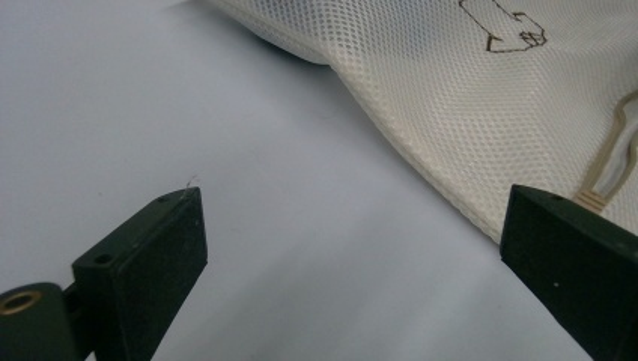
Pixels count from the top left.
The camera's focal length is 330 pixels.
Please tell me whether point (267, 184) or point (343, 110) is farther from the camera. Point (343, 110).
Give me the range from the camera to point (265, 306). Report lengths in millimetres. 132 millimeters.
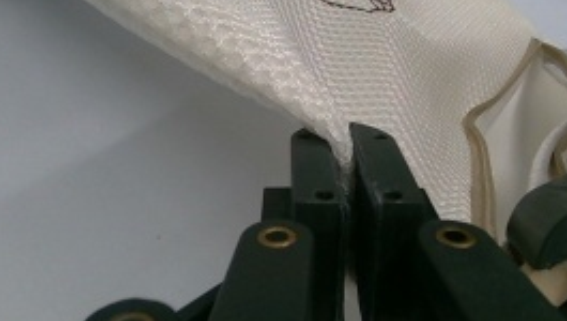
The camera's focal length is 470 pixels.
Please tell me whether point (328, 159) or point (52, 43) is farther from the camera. Point (52, 43).
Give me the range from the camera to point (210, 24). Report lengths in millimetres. 92 millimeters.
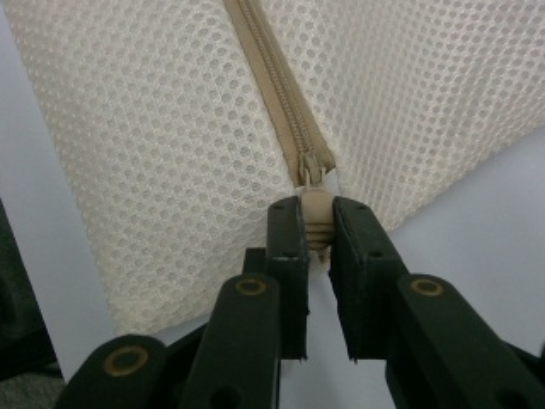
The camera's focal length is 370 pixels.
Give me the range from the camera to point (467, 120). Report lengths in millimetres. 129 millimeters.
